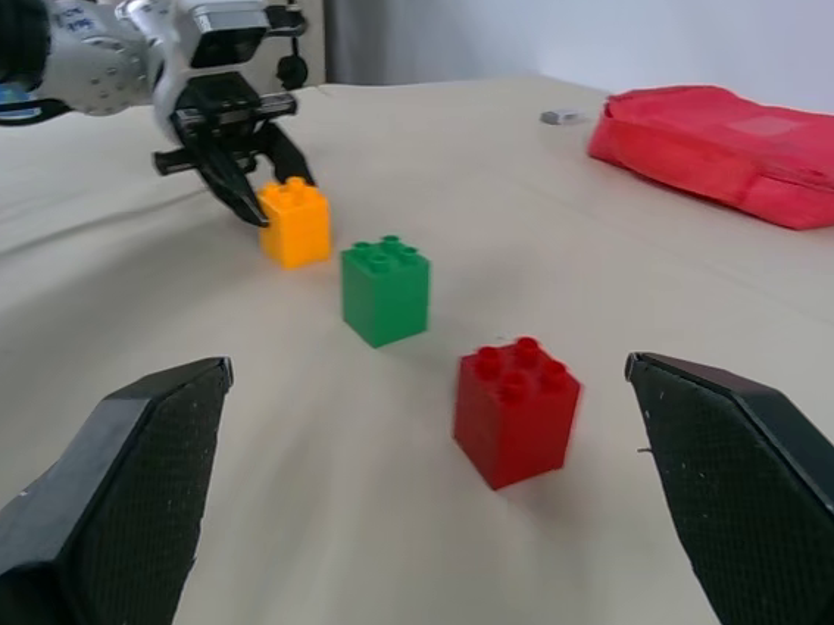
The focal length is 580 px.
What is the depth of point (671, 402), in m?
0.09
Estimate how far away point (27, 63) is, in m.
0.33
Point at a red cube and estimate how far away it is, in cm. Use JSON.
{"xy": [517, 394], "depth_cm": 19.0}
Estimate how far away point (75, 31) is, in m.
0.34
